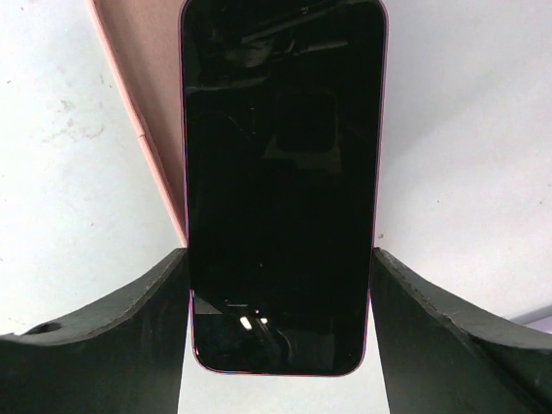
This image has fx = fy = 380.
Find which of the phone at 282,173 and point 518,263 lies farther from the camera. Point 518,263
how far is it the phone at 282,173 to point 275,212 1.5cm
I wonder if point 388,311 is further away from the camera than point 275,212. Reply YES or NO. NO
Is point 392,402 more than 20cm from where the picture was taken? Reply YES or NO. NO
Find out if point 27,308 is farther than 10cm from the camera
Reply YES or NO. YES
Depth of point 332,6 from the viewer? 12.6cm
